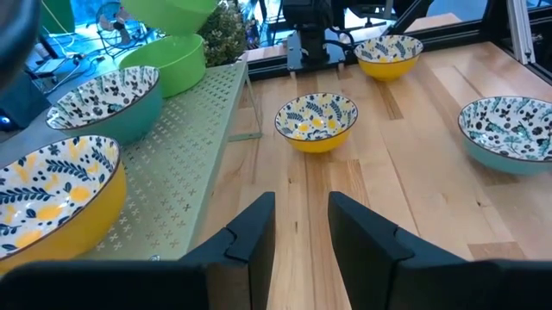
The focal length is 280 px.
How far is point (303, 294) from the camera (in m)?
0.287
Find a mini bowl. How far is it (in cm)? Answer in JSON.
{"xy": [388, 52], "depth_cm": 57.1}
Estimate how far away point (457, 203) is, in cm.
32.6
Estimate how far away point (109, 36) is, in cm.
354.8
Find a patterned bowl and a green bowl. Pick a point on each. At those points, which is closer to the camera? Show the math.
Patterned bowl: pixel (129, 106), depth ≈ 26.3 cm
Green bowl: pixel (178, 77), depth ≈ 35.6 cm
Comparison: 26.3 < 35.6
Closer: patterned bowl
